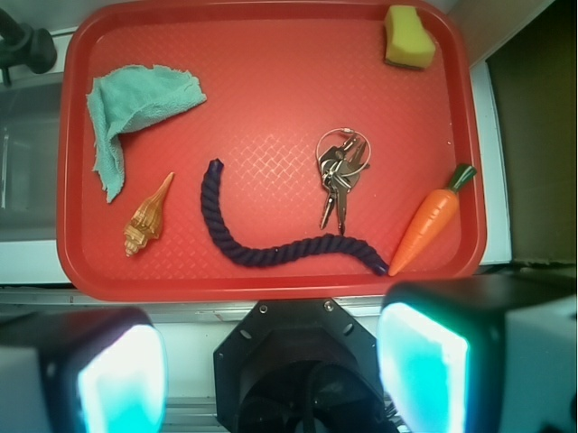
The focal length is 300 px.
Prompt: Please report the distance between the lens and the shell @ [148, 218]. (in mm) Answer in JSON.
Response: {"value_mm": 258}

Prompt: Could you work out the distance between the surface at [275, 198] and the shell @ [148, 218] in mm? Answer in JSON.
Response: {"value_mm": 117}

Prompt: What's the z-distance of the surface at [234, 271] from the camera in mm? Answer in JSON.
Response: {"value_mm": 283}

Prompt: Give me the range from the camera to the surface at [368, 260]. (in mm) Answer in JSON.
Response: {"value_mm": 281}

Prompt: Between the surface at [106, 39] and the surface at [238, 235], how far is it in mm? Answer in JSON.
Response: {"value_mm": 253}

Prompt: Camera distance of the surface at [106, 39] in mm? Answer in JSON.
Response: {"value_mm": 298}

